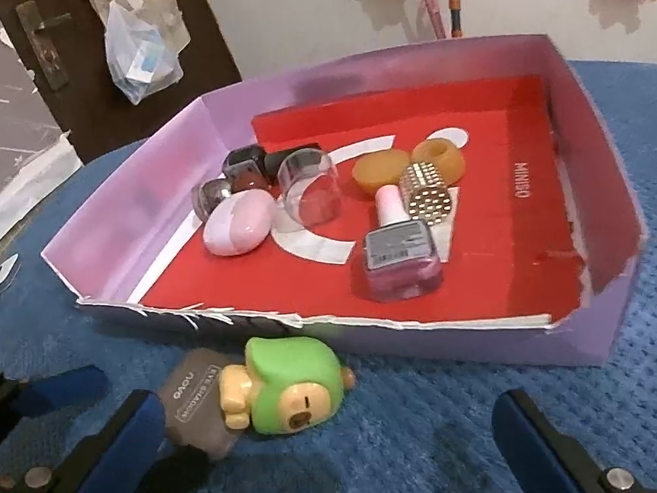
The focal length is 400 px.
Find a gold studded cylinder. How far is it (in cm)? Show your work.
Location: (424, 193)
Opposite edges: (403, 200), (446, 186)
Apparent size = √((446 − 403)² + (200 − 186)²) = 45 px
Real size ≈ 2.5 cm
Distance from the camera = focal length × real size ÷ apparent size = 400 × 2.5 ÷ 45 = 22.2 cm
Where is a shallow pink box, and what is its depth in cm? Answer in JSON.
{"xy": [103, 252], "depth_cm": 27.1}
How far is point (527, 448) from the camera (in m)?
0.086
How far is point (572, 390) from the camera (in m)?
0.131
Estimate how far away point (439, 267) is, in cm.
18.0
